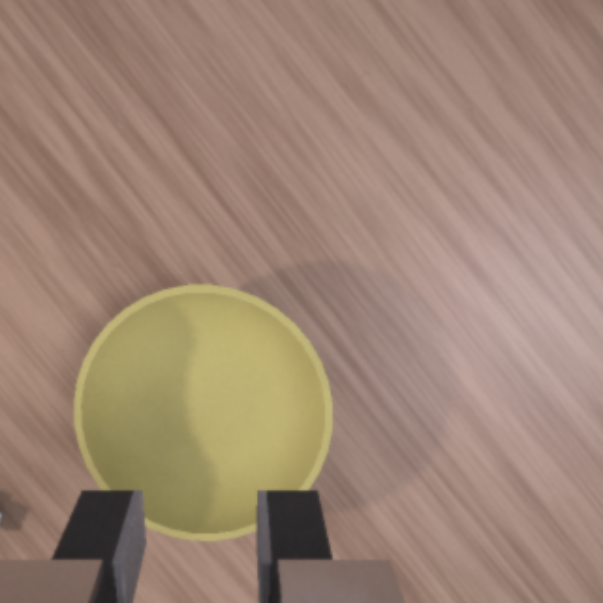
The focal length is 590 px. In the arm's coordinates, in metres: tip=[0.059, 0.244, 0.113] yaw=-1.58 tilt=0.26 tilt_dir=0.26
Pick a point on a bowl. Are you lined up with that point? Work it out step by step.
Bowl: at (201, 408)
Where the gripper would land: (232, 428)
Gap right in the picture ≈ -0.013 m
Gap up in the picture ≈ 0.009 m
Picture right, in the arm's axes = (cos(yaw), sin(yaw)) = (cos(-1.58), sin(-1.58)) = (-0.009, -1.000)
Picture up, in the arm's axes = (-sin(yaw), cos(yaw)) = (1.000, -0.009)
Move = gap right × picture right + gap up × picture up = -0.013 × (-0.009, -1.000) + 0.009 × (1.000, -0.009) = (0.009, 0.013) m
New position = tip + move = (0.059, 0.244) + (0.009, 0.013) = (0.068, 0.257) m
Length of the move = √(0.009² + 0.013²) = 0.016 m
Lined up (within 0.02 m)? 0.016 < 0.02, so yes
